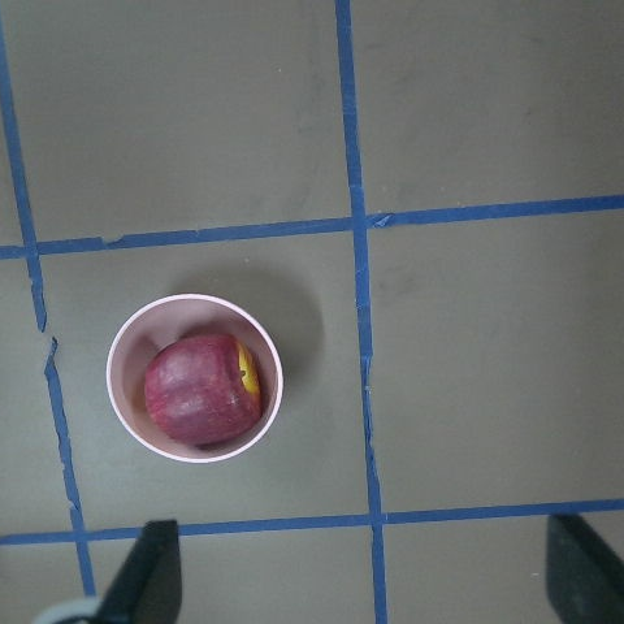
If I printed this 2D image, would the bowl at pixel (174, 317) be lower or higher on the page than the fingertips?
higher
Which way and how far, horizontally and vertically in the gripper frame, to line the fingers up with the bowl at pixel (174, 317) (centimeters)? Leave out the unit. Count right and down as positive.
-11.7, -2.5
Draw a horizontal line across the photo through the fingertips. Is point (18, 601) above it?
nope
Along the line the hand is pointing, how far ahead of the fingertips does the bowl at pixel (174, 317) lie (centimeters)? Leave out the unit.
28.6
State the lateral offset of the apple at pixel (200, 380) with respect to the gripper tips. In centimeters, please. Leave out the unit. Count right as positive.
-9.0
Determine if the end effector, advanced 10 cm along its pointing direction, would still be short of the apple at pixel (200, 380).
yep
